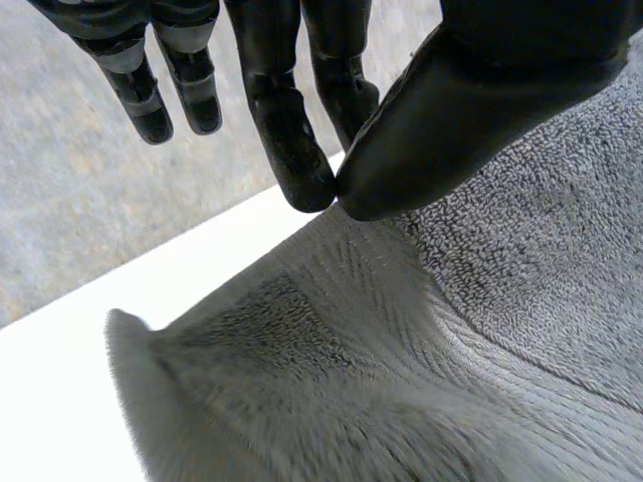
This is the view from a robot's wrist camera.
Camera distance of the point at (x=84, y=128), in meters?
0.509m.

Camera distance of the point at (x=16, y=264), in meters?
0.508m.

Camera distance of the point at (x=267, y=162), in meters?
0.636m.

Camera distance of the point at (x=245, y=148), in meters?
0.615m.

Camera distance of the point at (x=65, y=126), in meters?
0.499m.

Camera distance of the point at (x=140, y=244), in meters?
0.573m.

